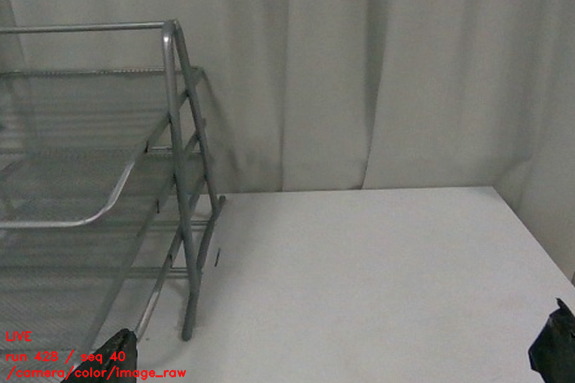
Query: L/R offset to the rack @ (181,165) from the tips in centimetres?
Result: 9.5 cm left.
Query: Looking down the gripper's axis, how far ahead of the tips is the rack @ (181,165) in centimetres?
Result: About 32.3 cm.
